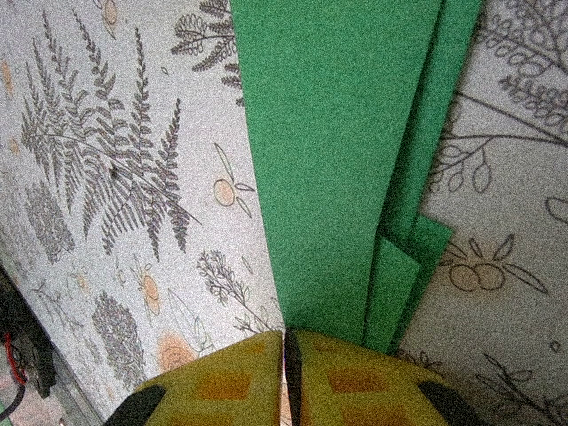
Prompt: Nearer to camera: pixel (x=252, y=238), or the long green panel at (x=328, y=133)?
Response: the long green panel at (x=328, y=133)

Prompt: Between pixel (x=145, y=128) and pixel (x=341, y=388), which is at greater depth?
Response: pixel (x=145, y=128)

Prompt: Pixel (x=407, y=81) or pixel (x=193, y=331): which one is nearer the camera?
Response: pixel (x=407, y=81)

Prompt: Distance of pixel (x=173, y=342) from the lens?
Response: approx. 13.9 cm

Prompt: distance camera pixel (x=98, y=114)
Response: approx. 13.4 cm

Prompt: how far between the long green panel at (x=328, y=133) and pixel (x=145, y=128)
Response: approx. 7.1 cm

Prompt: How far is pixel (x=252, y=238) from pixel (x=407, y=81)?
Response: approx. 5.5 cm

